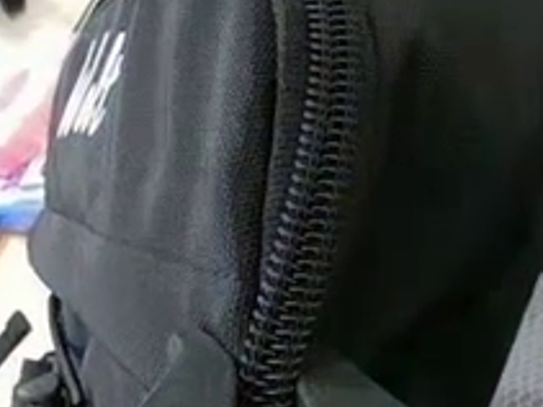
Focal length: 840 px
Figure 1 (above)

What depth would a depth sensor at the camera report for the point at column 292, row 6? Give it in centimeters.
10.5
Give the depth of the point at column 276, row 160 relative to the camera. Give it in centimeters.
10.1
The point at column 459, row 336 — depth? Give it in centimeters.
13.0
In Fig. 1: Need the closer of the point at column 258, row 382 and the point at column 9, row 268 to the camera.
point at column 258, row 382
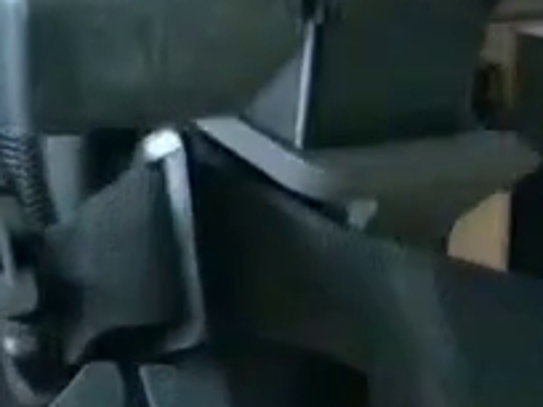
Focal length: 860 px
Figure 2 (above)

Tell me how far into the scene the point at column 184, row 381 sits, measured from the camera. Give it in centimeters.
9.7
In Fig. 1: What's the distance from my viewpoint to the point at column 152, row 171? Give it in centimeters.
11.8
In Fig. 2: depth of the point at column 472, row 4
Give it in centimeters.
12.5
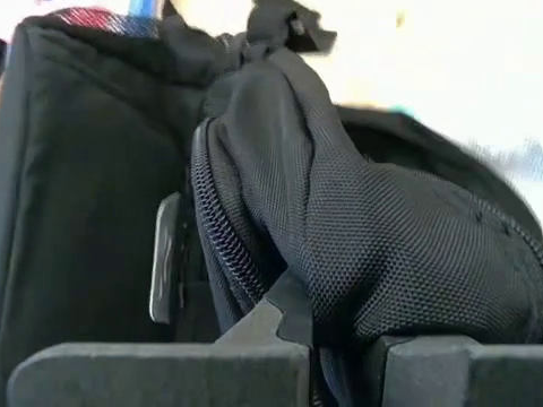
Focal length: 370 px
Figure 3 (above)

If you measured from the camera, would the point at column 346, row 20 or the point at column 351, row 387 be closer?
point at column 351, row 387
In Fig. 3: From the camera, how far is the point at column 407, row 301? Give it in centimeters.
7.1
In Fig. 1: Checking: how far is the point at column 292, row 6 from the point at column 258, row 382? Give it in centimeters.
4.6
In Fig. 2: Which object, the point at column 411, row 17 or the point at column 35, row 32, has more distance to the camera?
point at column 411, row 17
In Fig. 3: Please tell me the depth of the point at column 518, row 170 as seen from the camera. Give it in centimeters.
35.7
